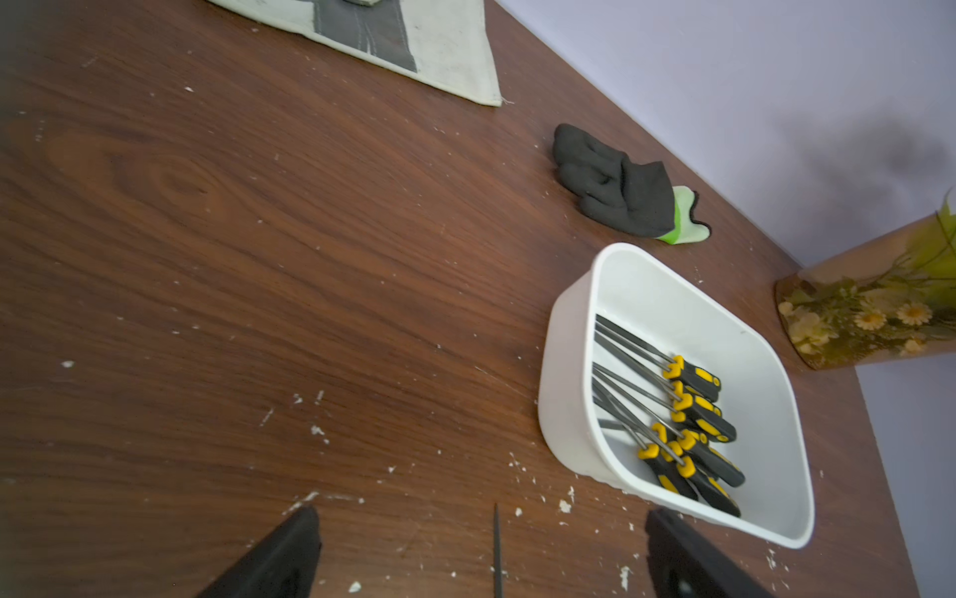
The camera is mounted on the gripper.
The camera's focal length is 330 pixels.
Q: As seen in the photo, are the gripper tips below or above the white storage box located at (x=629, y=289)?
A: below
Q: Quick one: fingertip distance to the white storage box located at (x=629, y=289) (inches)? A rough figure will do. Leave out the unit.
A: 10
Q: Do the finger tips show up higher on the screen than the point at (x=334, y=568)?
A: yes
